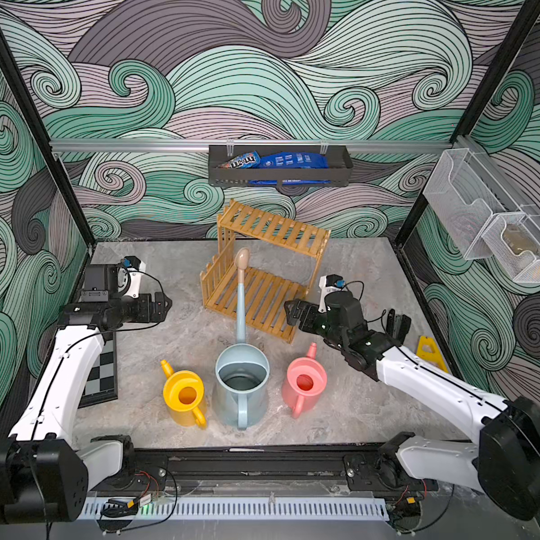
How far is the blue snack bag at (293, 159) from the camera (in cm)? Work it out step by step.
Endpoints: (259, 159), (327, 159)
Physical size ≈ 19.7 cm
Apparent size = 327 - 259 = 68 px
Focal length ≈ 330 px
Depth = focal length · physical size / apparent size = 330 · 19.7 / 68 = 95.6 cm
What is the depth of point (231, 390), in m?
0.672
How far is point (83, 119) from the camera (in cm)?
92.9
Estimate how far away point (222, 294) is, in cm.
105.4
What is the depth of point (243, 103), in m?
0.895
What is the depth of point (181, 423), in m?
0.820
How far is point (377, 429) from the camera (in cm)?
81.0
